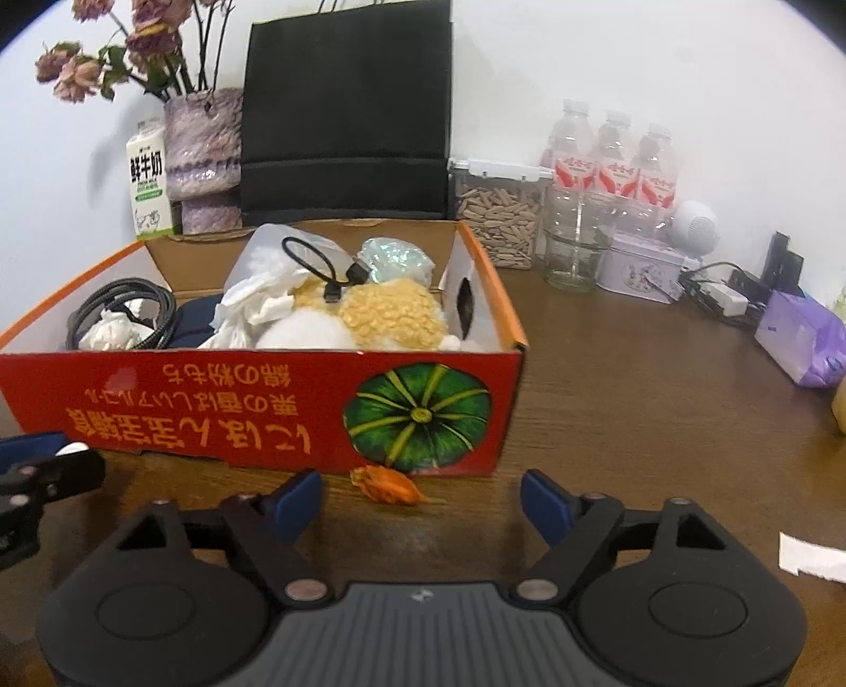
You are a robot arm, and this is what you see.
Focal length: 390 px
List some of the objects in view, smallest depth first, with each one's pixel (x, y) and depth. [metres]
- red cardboard box: [438, 412], 0.155 m
- orange dried flower: [380, 484], 0.164 m
- black coiled cable: [112, 296], 0.220 m
- yellow plush toy: [400, 314], 0.222 m
- black paper bag: [346, 113], 0.359 m
- flower vase: [203, 140], 0.368 m
- white tin box: [637, 266], 0.392 m
- clear plastic bottle: [655, 158], 0.396 m
- clear plastic container: [579, 226], 0.396 m
- clear plastic bottle: [572, 141], 0.399 m
- clear plastic bottle: [614, 151], 0.403 m
- clear plastic container: [503, 205], 0.403 m
- milk carton: [153, 216], 0.450 m

